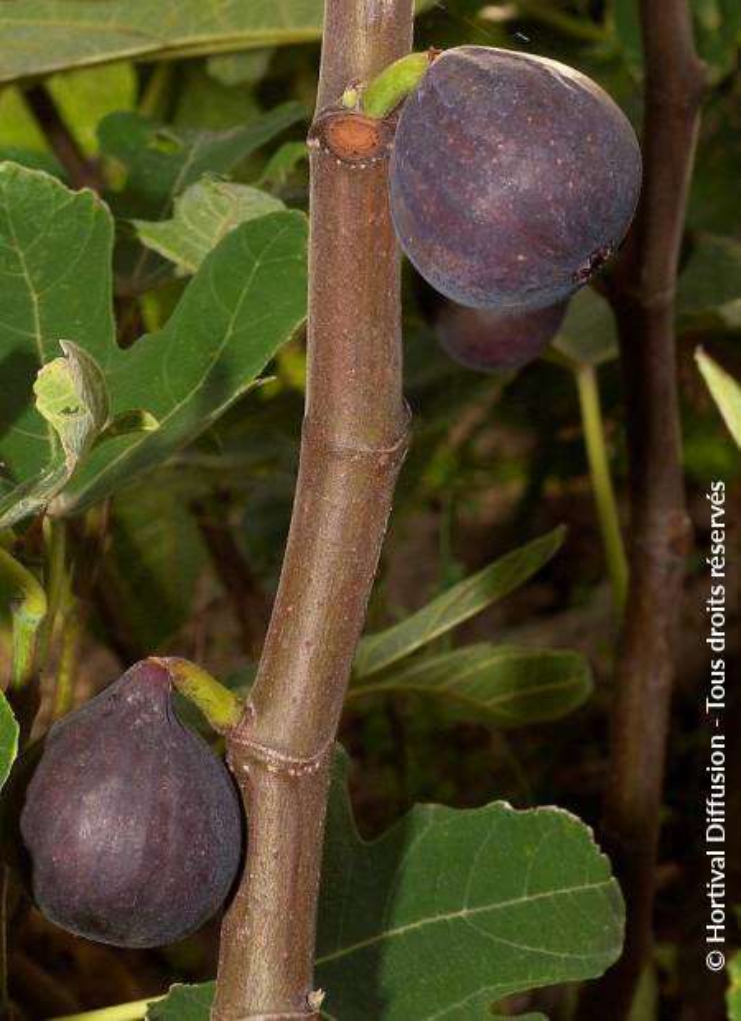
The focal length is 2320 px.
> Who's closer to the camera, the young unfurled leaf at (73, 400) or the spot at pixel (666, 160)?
the young unfurled leaf at (73, 400)
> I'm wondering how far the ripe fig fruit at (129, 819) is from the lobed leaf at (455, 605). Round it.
0.26 metres
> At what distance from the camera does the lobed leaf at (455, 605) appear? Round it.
0.71 metres
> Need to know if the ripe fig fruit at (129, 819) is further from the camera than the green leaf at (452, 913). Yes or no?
no
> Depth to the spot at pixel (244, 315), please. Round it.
0.56 metres
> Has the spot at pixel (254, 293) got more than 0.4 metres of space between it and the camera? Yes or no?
yes
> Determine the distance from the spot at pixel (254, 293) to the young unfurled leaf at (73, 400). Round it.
0.11 metres
